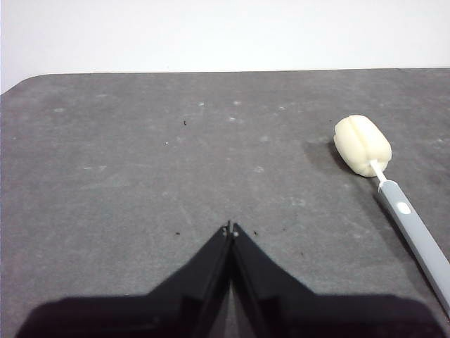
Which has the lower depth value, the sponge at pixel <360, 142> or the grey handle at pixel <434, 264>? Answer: the grey handle
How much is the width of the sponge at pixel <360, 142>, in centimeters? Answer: 5 centimeters
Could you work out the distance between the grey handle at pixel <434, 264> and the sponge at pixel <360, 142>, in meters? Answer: 0.15 meters
